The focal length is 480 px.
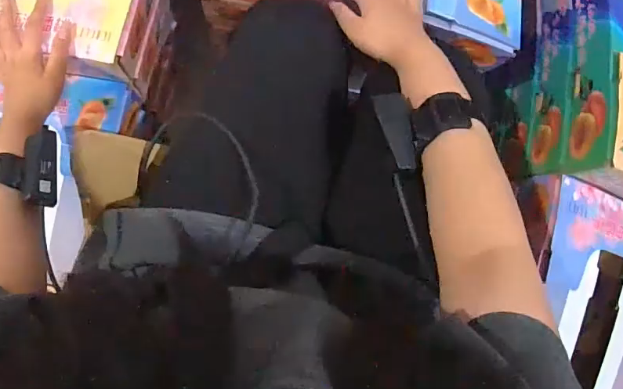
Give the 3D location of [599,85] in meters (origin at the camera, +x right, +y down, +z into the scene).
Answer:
(0.336, -0.125, 0.470)

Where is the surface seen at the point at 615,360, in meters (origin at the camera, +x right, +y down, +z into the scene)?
(0.428, 0.213, 0.532)

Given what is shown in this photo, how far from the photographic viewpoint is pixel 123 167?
48.1 centimetres

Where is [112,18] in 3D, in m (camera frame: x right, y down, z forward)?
(-0.208, -0.194, 0.463)

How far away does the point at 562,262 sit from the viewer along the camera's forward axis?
512mm

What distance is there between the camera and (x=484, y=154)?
38.2 centimetres

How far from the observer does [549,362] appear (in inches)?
10.47

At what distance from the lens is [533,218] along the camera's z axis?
563 millimetres

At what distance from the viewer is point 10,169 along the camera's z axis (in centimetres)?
38.7

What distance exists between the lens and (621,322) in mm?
534

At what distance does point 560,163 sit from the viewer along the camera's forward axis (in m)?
0.537

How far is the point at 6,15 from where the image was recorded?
43.5 cm
